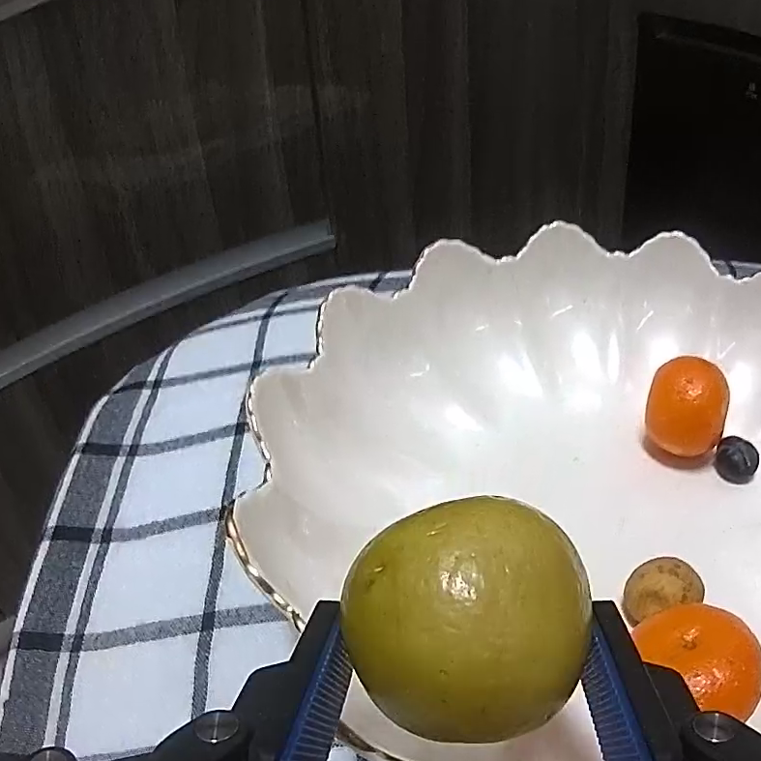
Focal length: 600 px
With sorted(objs, key=lambda o: -o.x), would the dark fruit at 737,457 appear before or after a detection at the image's centre column?
Answer: before
Between the large yellow-green fruit at 468,601 and the dark fruit at 737,457, which would max() with key set to pixel x return, the dark fruit at 737,457 or the large yellow-green fruit at 468,601?
Answer: the dark fruit
Someone ordered these by distance from the lens, farthest first: the large yellow-green fruit at 468,601, then the dark fruit at 737,457. Is that correct or wrong?
Answer: wrong
